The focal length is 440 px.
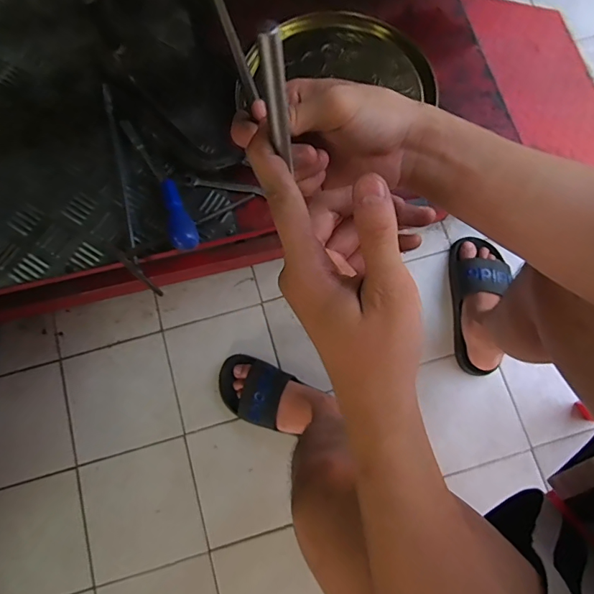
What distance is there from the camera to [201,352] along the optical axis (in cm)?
84.0

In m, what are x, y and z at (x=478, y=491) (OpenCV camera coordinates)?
(0.303, 0.325, 0.732)

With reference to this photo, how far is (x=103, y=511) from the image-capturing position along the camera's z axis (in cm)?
77.6

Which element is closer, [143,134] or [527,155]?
[527,155]

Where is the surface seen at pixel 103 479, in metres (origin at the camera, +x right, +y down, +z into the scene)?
(-0.348, 0.328, 0.787)

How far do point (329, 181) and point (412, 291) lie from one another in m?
0.138

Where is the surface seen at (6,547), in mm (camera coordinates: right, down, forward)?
(-512, 442, 773)

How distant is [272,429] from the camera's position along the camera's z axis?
773 millimetres

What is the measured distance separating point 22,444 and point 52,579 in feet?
0.780

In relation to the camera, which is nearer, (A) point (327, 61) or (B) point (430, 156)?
(B) point (430, 156)

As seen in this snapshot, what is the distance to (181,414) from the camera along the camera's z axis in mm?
815

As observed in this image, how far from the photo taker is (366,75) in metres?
0.601

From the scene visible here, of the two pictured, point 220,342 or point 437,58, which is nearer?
point 437,58

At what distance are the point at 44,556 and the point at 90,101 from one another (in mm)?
757

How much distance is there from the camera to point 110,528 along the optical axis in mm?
769

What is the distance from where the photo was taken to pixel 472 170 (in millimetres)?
292

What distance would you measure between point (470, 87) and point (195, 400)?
0.678 meters

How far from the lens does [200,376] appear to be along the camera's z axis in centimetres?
82.9

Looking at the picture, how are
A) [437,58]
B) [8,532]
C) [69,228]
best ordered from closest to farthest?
[69,228] < [437,58] < [8,532]

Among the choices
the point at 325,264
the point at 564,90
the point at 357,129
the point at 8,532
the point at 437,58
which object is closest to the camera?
the point at 325,264

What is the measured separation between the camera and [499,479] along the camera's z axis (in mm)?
753

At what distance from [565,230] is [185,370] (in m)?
0.698

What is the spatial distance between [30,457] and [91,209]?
1.732 ft
